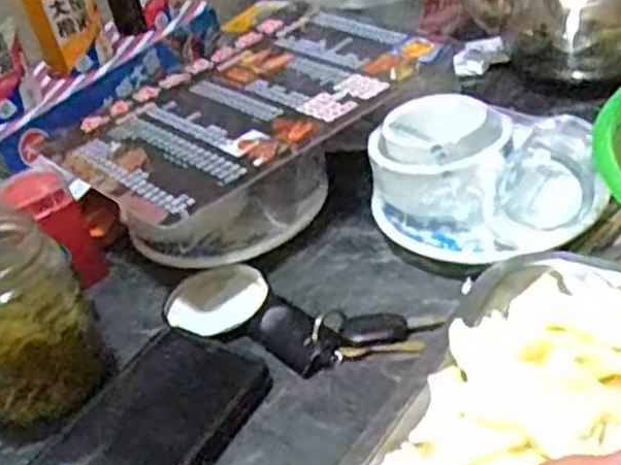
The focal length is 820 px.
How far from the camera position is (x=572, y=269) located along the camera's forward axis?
458 mm

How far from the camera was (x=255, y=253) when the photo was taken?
0.556 meters

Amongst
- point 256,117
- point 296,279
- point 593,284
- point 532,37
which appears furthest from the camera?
point 532,37

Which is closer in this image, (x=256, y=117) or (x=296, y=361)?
(x=296, y=361)

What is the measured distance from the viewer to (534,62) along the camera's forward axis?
2.142 ft

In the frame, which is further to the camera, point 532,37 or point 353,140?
point 532,37

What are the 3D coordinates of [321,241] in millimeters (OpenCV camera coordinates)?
(7, 6, 558)

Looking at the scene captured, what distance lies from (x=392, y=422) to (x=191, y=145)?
9.82 inches

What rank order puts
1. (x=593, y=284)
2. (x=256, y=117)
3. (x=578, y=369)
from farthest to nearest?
(x=256, y=117), (x=593, y=284), (x=578, y=369)

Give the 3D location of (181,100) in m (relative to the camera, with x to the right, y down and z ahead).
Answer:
(-0.100, -0.102, 0.628)

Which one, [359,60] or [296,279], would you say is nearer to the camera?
[296,279]

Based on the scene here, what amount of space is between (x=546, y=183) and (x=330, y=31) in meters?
0.228

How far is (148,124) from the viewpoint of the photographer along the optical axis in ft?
1.982

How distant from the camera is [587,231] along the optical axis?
0.496 m

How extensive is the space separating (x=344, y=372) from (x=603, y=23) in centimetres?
34.7

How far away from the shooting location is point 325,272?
533 millimetres

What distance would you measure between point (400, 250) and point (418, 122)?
3.26 inches

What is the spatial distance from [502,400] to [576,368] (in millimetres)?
36

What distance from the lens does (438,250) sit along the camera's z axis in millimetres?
514

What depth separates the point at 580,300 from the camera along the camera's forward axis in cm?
45.1

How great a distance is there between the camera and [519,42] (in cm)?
65.0

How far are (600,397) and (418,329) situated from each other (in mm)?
122

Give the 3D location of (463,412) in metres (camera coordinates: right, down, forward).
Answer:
(0.072, 0.084, 0.390)
